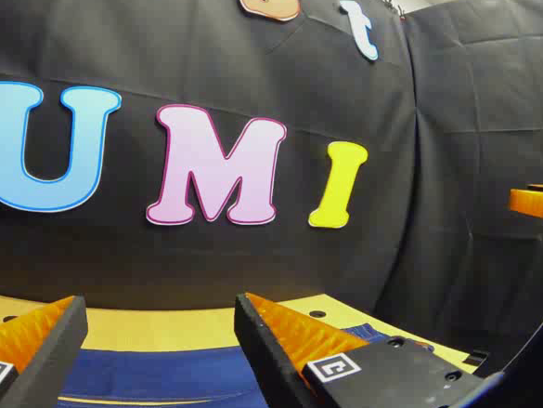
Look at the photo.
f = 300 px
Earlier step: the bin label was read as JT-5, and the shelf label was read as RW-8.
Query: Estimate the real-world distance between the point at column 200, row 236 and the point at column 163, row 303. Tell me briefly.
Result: Somewhere around 0.255 m.
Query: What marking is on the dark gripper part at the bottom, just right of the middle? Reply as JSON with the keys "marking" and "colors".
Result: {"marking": "square black-and-white printed tag", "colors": ["black", "white"]}
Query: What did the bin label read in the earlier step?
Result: JT-5
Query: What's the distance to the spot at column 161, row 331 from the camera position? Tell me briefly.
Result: Roughly 0.677 m from the viewpoint.
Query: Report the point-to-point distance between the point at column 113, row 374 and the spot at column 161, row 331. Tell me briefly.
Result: About 0.235 m apart.
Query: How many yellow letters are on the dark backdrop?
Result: There is one yellow letter on the backdrop.
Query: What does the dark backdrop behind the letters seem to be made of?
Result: Black fabric or cloth
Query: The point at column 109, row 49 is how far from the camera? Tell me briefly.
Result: About 0.484 m.
